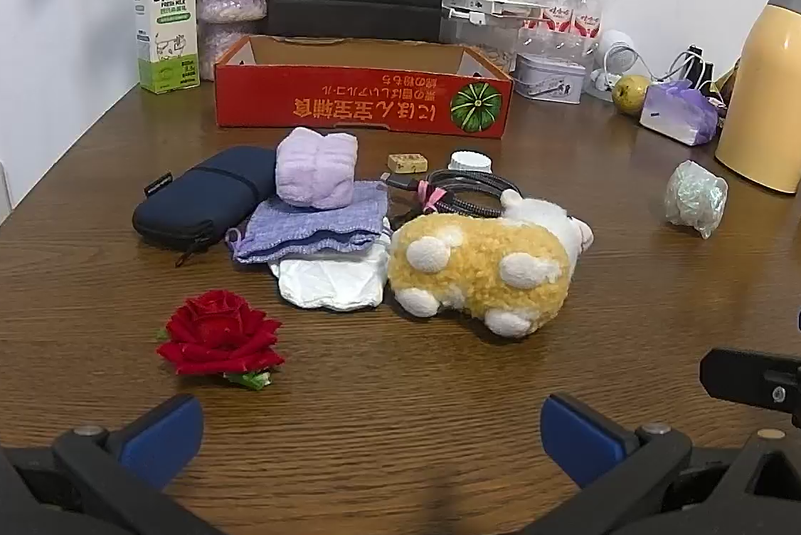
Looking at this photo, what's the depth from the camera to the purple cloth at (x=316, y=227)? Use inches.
Depth: 12.4 in.
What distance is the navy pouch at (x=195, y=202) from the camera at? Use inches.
I'd say 13.5 in.
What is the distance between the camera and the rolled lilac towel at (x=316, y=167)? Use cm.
Roughly 35.9 cm.
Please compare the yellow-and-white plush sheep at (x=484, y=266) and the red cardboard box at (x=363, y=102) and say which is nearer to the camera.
The yellow-and-white plush sheep, I think.
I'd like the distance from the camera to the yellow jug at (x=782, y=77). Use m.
0.501 m or so.
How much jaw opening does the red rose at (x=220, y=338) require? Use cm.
Roughly 5.2 cm.
